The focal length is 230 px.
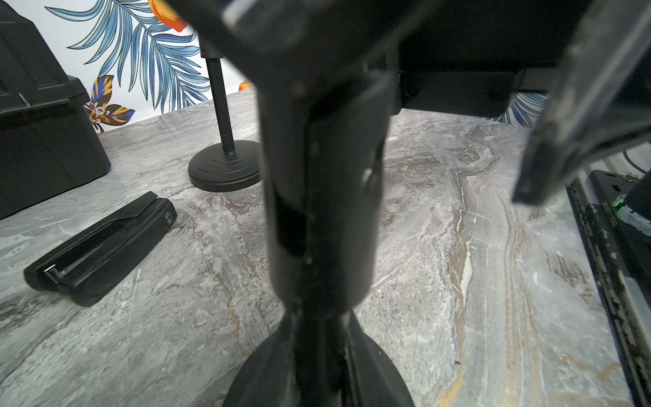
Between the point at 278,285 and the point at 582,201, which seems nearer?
the point at 278,285

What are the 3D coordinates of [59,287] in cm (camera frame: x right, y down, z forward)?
(-19.3, 5.7, 16.6)

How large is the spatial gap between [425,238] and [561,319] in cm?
10.9

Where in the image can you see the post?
(318, 210)

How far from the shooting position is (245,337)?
0.543 ft

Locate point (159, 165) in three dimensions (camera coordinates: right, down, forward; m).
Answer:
(-0.245, -0.053, 0.333)

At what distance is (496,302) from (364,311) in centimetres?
10.9

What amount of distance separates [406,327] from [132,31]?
25.38 inches

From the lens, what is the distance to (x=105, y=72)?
420mm

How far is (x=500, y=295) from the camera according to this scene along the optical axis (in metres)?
0.195

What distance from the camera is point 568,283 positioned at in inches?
8.10

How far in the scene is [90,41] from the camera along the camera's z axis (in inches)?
15.30

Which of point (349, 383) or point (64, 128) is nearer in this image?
point (349, 383)

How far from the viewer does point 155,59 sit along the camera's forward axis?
47.6 cm

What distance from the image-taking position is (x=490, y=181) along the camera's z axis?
0.319 meters

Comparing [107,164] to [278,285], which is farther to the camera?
[107,164]

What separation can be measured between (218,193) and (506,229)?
33.2 cm

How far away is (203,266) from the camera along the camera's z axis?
207 millimetres
